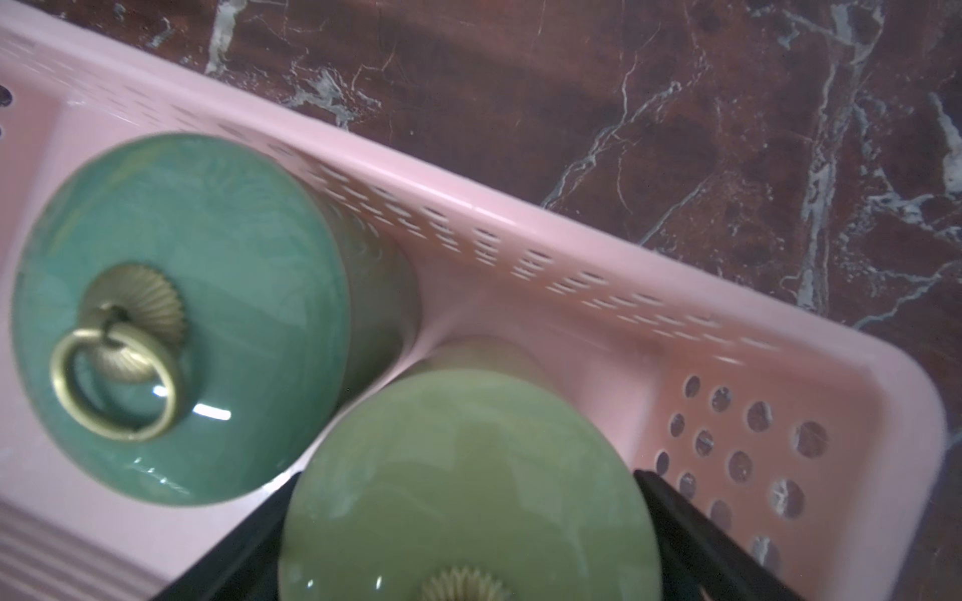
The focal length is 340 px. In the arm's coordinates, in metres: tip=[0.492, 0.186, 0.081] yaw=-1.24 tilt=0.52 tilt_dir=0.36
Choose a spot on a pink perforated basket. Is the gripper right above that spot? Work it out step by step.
Pink perforated basket: at (776, 411)
Going straight down, the gripper lands at: (474, 488)
Error right in the picture ≈ 0.084 m
Error up in the picture ≈ 0.021 m
Picture right, in the arm's axes = (cos(yaw), sin(yaw)) = (cos(-1.24), sin(-1.24)) = (0.325, -0.946)
Picture up, in the arm's axes = (-sin(yaw), cos(yaw)) = (0.946, 0.325)
Move = error right × picture right + error up × picture up = 0.084 × (0.325, -0.946) + 0.021 × (0.946, 0.325) = (0.047, -0.073) m
New position = tip + move = (0.492, 0.186) + (0.047, -0.073) = (0.539, 0.113) m
Distance to move = √(0.047² + (-0.073)²) = 0.087 m
Lined up (within 0.02 m)? 0.087 ≥ 0.02, so no
